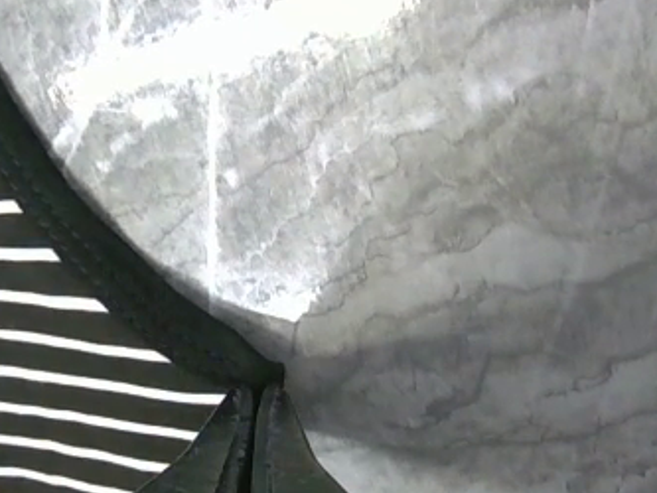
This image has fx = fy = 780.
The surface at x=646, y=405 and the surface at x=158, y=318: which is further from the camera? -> the surface at x=158, y=318
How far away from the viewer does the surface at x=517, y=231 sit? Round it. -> 13 cm
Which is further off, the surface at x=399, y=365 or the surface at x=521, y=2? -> the surface at x=399, y=365
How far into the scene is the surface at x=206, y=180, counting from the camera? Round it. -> 14 cm
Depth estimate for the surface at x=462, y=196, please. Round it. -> 13 cm
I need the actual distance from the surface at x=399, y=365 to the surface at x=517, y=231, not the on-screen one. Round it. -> 3 cm
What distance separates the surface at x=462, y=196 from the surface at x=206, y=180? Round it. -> 5 cm
